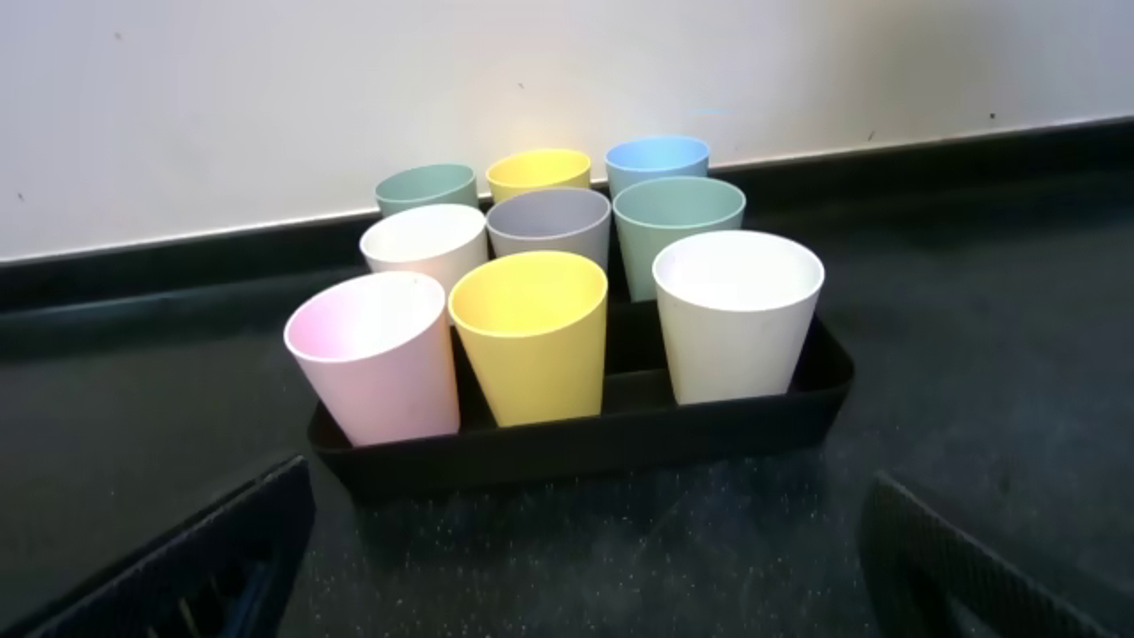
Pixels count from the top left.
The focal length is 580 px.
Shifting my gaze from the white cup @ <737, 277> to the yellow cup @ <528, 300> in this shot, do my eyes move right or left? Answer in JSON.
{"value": "left"}

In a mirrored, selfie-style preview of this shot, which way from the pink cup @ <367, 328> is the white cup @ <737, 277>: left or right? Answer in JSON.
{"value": "left"}

